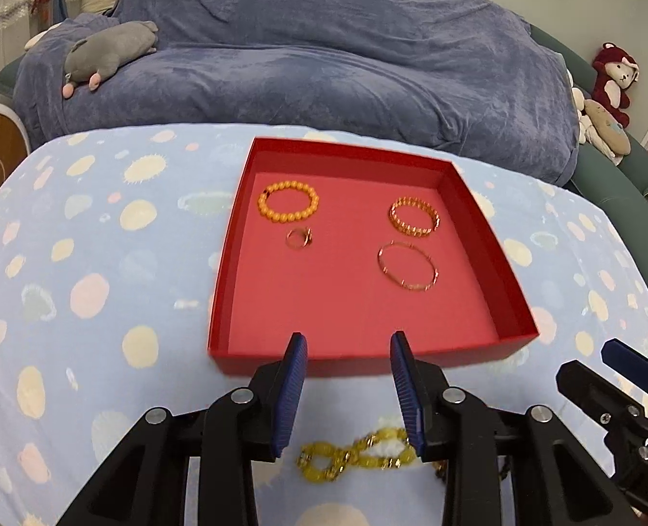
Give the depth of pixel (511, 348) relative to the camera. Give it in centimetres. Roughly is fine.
20
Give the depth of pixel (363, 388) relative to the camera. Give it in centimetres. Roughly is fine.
20
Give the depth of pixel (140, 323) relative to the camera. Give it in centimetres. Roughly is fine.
21
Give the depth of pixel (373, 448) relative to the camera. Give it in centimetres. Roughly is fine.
17
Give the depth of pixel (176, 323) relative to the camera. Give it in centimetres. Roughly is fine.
21
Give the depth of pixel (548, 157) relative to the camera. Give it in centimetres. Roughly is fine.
85
